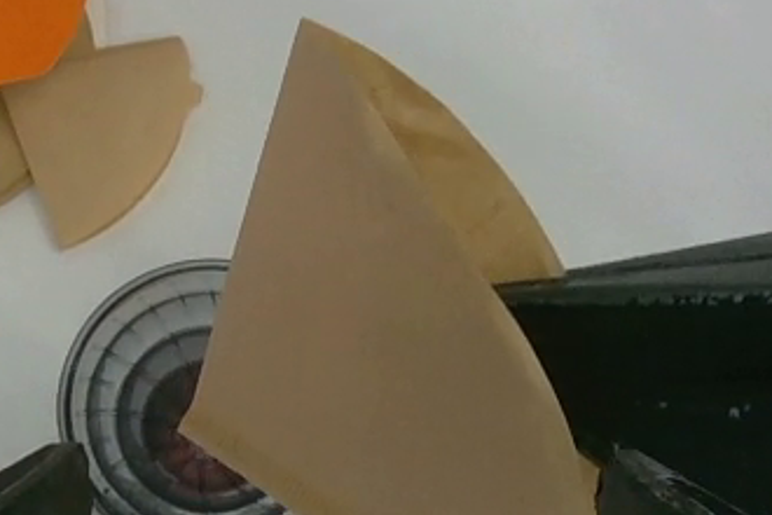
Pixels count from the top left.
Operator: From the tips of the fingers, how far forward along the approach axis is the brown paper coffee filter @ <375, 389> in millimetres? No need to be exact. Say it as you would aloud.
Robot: Thirty-six millimetres
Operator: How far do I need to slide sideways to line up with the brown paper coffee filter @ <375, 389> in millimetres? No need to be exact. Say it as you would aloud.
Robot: Right: eight millimetres
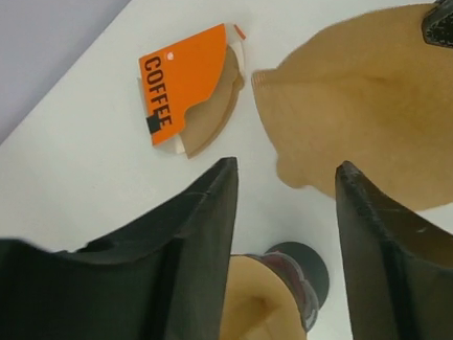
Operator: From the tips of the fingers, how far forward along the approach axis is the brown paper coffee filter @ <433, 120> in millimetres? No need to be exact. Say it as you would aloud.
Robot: Thirty-four millimetres
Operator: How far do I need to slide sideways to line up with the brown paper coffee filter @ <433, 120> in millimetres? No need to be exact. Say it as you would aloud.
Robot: Right: sixty-six millimetres
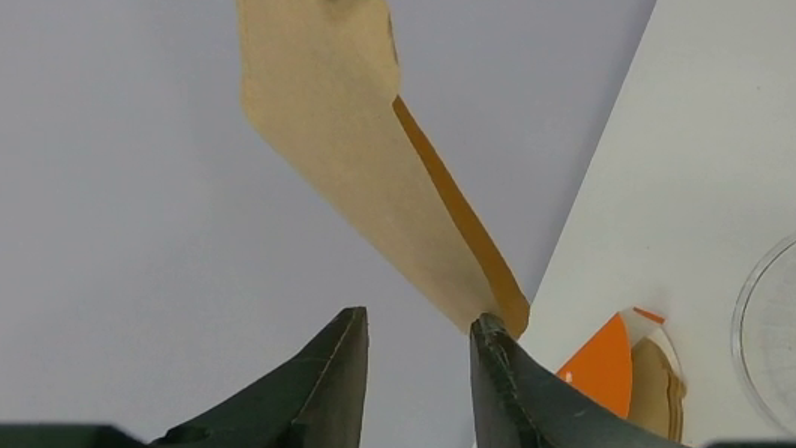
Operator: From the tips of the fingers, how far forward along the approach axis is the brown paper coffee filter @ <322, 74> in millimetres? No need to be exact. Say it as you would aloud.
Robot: Twenty millimetres
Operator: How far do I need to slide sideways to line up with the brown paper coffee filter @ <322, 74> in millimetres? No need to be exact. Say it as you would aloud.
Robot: Left: nineteen millimetres
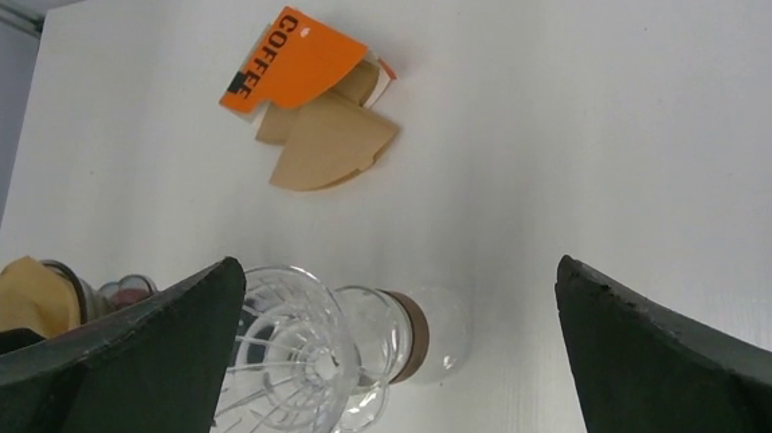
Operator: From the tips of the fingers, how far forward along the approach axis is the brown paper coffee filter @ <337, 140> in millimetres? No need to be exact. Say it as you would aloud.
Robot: Three hundred eleven millimetres
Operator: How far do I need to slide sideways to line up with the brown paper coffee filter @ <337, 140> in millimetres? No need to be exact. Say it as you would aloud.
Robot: Left: seventy-three millimetres
